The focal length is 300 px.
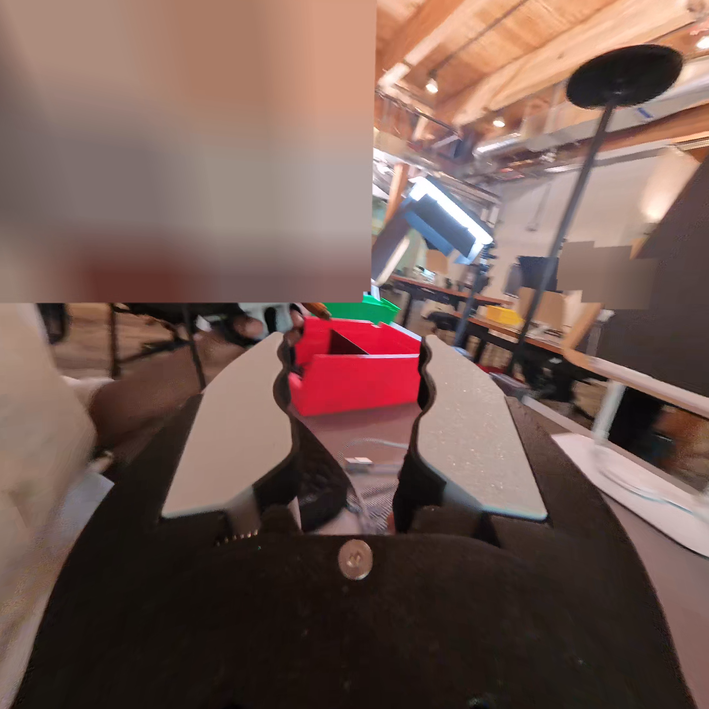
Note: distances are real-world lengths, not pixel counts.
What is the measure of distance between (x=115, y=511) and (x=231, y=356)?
0.800 ft

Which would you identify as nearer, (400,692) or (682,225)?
(400,692)

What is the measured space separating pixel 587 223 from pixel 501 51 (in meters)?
2.510

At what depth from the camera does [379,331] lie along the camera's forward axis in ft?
2.317

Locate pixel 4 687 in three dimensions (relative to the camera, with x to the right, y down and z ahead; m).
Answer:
(-0.148, 0.140, 0.125)

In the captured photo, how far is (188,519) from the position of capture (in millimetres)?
59

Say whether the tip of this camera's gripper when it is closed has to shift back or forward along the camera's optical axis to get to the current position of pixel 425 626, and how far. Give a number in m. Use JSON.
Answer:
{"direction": "back", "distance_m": 0.102}

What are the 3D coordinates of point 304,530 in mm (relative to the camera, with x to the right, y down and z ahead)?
(-44, 154, 260)

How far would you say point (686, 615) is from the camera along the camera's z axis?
0.267 meters

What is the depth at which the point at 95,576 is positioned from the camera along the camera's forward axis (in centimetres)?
5.1

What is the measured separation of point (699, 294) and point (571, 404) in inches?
94.28

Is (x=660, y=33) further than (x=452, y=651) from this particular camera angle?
Yes

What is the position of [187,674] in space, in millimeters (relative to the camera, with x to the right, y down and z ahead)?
(-22, 41, 38)

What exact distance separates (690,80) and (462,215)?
3132 millimetres

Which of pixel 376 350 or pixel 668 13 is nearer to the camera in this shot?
pixel 376 350

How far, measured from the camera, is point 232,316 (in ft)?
0.838

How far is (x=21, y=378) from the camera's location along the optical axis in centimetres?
18.6

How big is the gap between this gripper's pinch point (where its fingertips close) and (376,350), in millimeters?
579

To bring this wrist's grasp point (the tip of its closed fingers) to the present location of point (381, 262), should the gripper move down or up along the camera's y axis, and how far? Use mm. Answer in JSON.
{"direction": "up", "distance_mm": 382}

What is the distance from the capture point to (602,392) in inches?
130.05

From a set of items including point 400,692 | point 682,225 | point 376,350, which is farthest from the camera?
point 376,350

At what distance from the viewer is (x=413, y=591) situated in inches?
1.82

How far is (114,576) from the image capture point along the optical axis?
0.051m

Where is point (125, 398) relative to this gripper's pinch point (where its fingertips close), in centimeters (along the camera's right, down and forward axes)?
(-24.1, 5.5, 16.9)

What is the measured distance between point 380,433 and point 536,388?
2.016m

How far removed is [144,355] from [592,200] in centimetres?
579.2

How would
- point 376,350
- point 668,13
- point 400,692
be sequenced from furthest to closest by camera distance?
point 668,13 > point 376,350 > point 400,692
